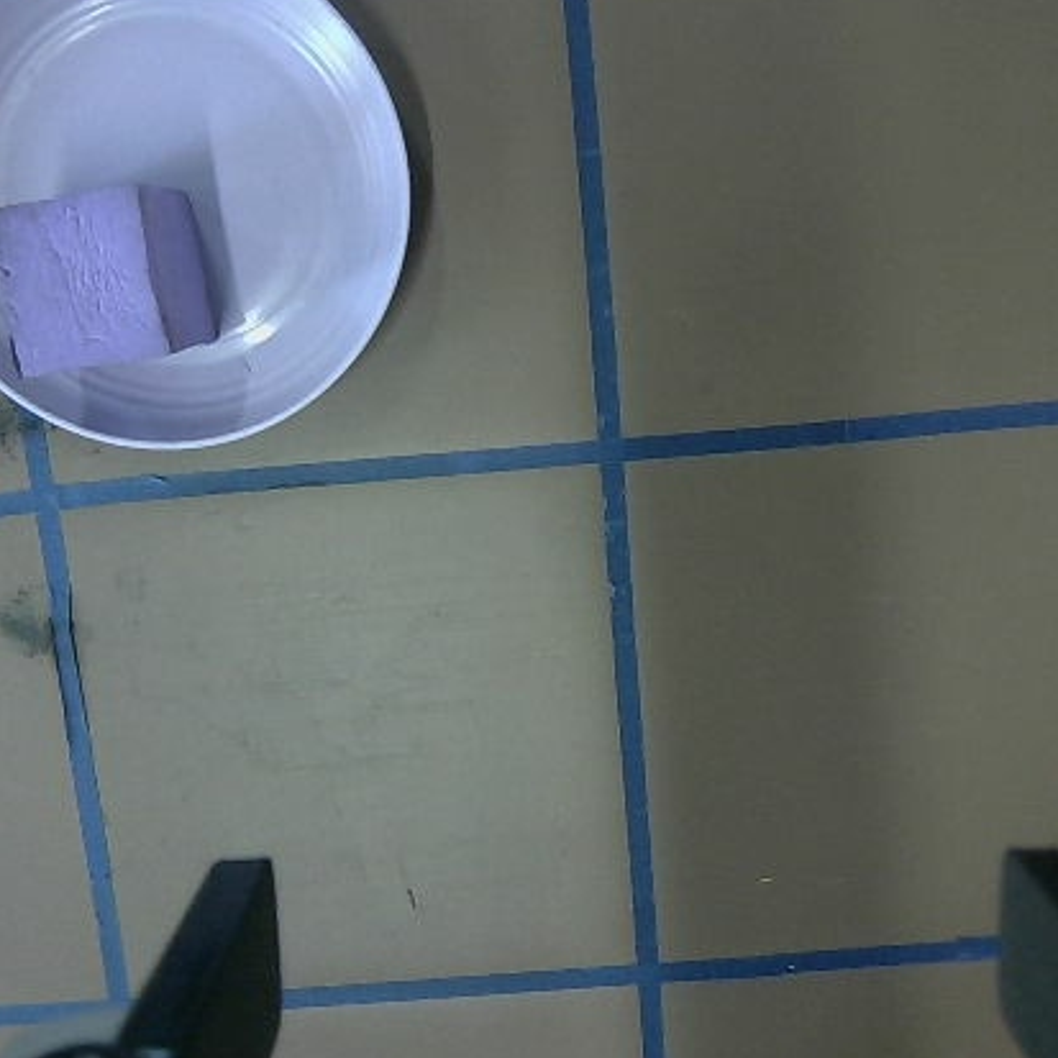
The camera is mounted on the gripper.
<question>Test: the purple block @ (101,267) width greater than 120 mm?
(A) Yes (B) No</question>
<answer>B</answer>
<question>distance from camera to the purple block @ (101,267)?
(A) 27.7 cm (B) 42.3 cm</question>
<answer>B</answer>
